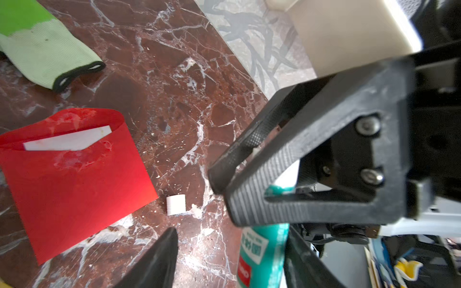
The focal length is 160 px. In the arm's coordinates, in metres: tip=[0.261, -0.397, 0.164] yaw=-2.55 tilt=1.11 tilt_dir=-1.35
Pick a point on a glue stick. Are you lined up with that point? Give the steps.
Glue stick: pixel (262, 251)
Where the gripper would land if it went straight down: (229, 234)
Gap right in the picture ~ 0.004 m
Gap up in the picture ~ -0.007 m
Picture right, in the arm's axes = (cos(yaw), sin(yaw)) = (cos(-2.55), sin(-2.55)) = (-0.830, -0.558)
Picture up, in the arm's axes = (-sin(yaw), cos(yaw)) = (0.558, -0.830)
Move = gap right * picture right + gap up * picture up = 0.004 * (-0.830, -0.558) + (-0.007) * (0.558, -0.830) = (-0.007, 0.004) m
Target = tip + move = (0.261, -0.397) + (-0.007, 0.004) = (0.254, -0.393) m
Length of the move = sqrt((-0.007)**2 + 0.004**2) = 0.008 m
Lined up (within 0.02 m)? 0.008 < 0.02, so yes
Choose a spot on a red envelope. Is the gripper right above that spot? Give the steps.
Red envelope: pixel (74, 179)
Where the gripper would land if it went straight down: (229, 234)
Gap right in the picture ~ -0.099 m
Gap up in the picture ~ 0.051 m
Picture right, in the arm's axes = (cos(yaw), sin(yaw)) = (cos(-2.55), sin(-2.55)) = (-0.830, -0.558)
Picture up, in the arm's axes = (-sin(yaw), cos(yaw)) = (0.558, -0.830)
Move = gap right * picture right + gap up * picture up = -0.099 * (-0.830, -0.558) + 0.051 * (0.558, -0.830) = (0.111, 0.013) m
Target = tip + move = (0.261, -0.397) + (0.111, 0.013) = (0.372, -0.384) m
Length of the move = sqrt(0.111**2 + 0.013**2) = 0.112 m
Lined up (within 0.02 m)? 0.112 >= 0.02, so no
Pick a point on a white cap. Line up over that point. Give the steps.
White cap: pixel (175, 204)
Where the gripper would land if it went straight down: (229, 234)
Gap right in the picture ~ 0.010 m, after correcting for the viewing angle (in raw pixels, the point is left of the landing spot)
Gap up in the picture ~ 0.037 m
Picture right, in the arm's axes = (cos(yaw), sin(yaw)) = (cos(-2.55), sin(-2.55)) = (-0.830, -0.558)
Picture up, in the arm's axes = (-sin(yaw), cos(yaw)) = (0.558, -0.830)
Move = gap right * picture right + gap up * picture up = 0.010 * (-0.830, -0.558) + 0.037 * (0.558, -0.830) = (0.012, -0.036) m
Target = tip + move = (0.261, -0.397) + (0.012, -0.036) = (0.273, -0.433) m
Length of the move = sqrt(0.012**2 + (-0.036)**2) = 0.038 m
Already lined up (within 0.02 m)? 0.038 >= 0.02, so no
